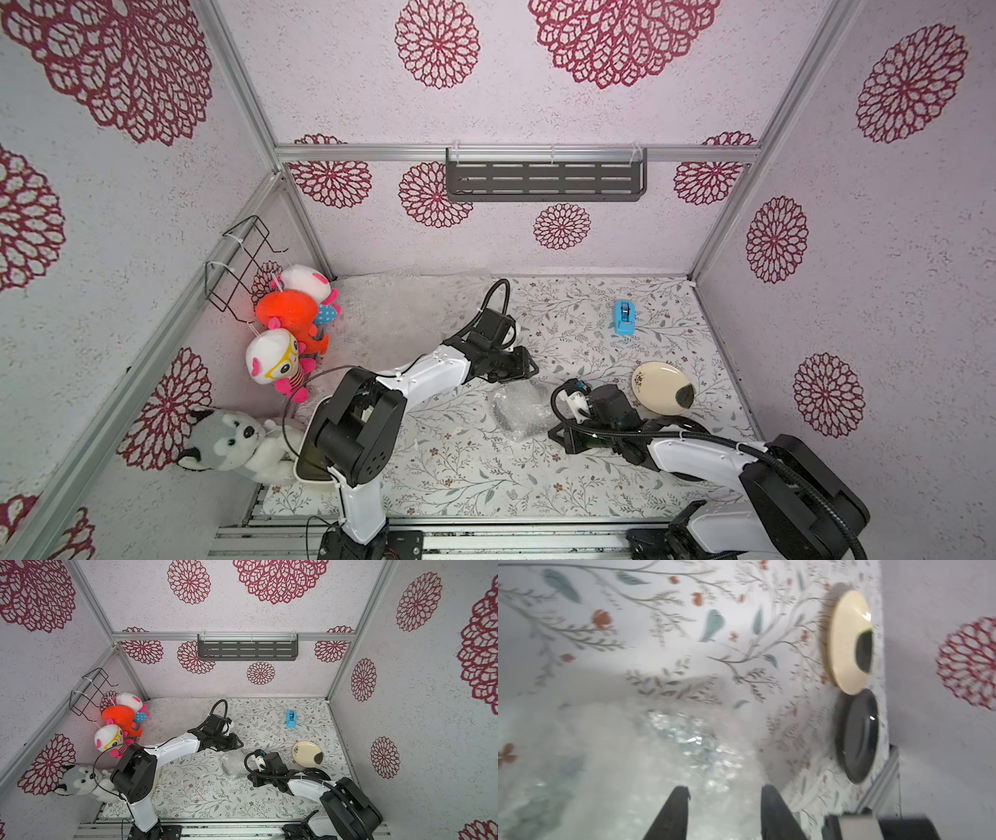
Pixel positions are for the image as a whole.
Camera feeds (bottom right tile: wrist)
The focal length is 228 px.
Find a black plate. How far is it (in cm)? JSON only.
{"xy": [859, 737], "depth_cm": 41.9}
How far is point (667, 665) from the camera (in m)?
0.173
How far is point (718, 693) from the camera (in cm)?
20.3
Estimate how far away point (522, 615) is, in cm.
12.2
